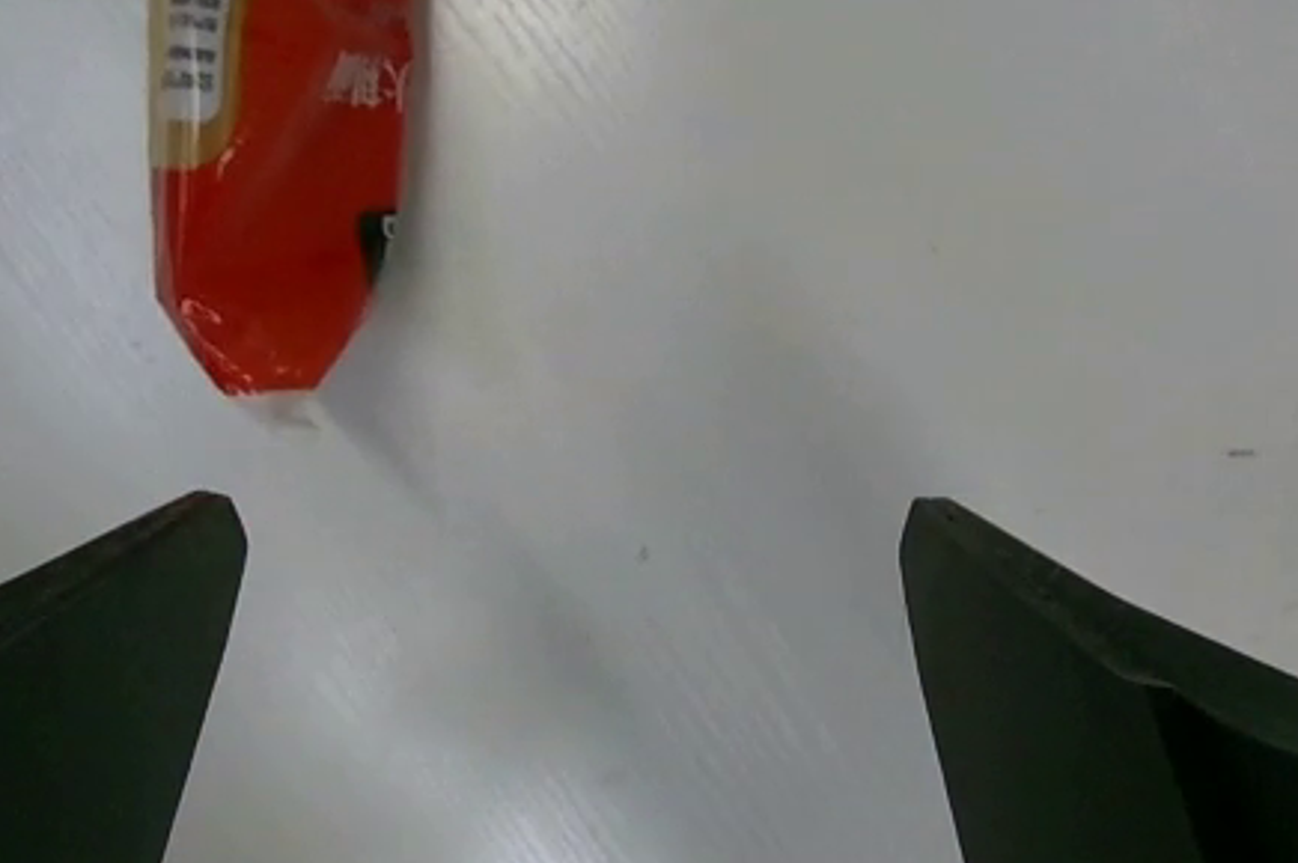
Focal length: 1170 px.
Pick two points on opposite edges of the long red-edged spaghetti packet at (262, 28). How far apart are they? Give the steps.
Physical size ≈ 5.7 cm
Opposite edges: (150, 28), (409, 28)
Size in the image = 409 − 150 = 259 px
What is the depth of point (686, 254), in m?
0.295
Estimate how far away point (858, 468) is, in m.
0.305
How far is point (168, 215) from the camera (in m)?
0.233
